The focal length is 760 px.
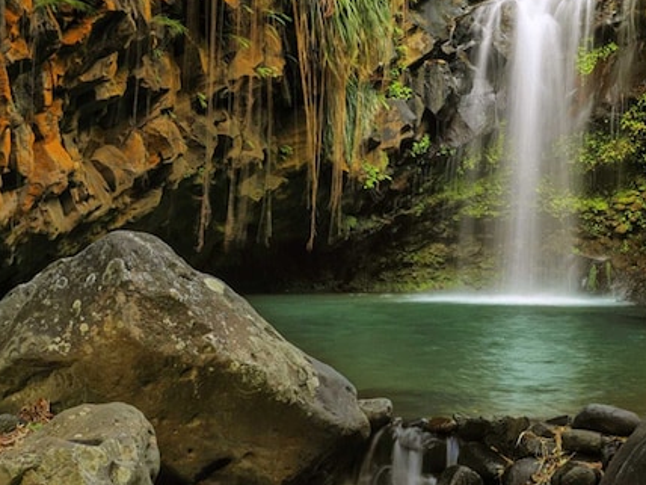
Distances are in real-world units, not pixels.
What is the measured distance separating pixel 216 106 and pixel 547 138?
22.7ft

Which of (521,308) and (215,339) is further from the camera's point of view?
(521,308)

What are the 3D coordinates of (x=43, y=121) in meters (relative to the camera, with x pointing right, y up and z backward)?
(-2.99, 1.28, -8.20)

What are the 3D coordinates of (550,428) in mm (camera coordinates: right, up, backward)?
(1361, -1116, -4556)

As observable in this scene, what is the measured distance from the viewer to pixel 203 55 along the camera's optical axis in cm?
977

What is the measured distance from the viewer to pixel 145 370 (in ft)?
13.2

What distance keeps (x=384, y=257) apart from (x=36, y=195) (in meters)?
8.71

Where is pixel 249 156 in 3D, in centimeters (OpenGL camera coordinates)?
(-107, 124, -1120)

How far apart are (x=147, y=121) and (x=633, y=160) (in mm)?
8955

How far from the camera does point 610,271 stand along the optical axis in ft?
45.7

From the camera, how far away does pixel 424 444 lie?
452 cm

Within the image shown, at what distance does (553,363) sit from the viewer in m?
7.08

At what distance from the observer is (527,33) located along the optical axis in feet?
47.3

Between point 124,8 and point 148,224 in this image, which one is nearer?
point 124,8

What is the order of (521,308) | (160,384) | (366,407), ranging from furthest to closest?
(521,308) > (366,407) > (160,384)

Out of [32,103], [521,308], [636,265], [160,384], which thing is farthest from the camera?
[636,265]

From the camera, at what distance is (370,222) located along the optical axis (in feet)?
49.3

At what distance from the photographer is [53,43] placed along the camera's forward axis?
25.0 ft

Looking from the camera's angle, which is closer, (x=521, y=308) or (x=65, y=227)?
(x=65, y=227)

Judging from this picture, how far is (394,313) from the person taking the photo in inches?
453

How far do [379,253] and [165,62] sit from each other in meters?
7.55

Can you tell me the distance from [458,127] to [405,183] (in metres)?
1.43

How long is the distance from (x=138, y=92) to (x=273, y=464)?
6.34 m
